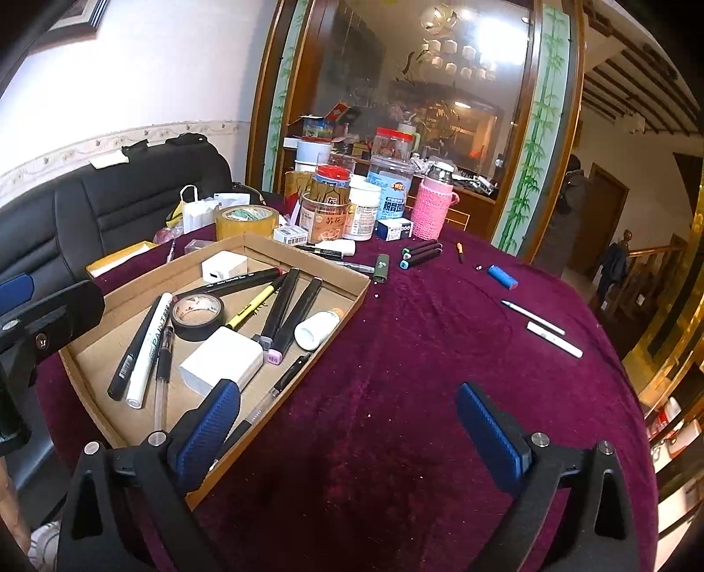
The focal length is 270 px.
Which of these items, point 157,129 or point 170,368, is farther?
point 157,129

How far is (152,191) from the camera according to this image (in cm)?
90.1

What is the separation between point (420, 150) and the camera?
124.6cm

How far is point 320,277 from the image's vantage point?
345 mm

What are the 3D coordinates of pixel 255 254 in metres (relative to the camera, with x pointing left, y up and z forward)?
(0.134, 0.071, 0.373)

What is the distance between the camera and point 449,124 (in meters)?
1.116

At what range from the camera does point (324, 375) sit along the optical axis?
0.783ft

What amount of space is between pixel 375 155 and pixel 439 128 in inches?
38.08

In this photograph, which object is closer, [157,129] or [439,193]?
[439,193]

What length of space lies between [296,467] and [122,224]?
118.4cm

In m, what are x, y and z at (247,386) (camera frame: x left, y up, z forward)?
(0.082, -0.068, 0.204)

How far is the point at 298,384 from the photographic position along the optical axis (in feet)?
0.736

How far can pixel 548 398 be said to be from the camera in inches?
9.93

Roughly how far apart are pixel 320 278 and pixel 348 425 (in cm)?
19.3

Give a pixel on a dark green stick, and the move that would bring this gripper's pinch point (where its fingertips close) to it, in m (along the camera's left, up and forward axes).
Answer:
(381,267), offset (-0.052, 0.092, 0.288)

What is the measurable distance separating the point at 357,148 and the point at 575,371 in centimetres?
146.6

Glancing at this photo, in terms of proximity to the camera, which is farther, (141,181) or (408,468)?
(141,181)

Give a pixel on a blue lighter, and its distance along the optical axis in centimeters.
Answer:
[502, 276], 50.0 centimeters

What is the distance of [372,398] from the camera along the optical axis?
0.227 metres
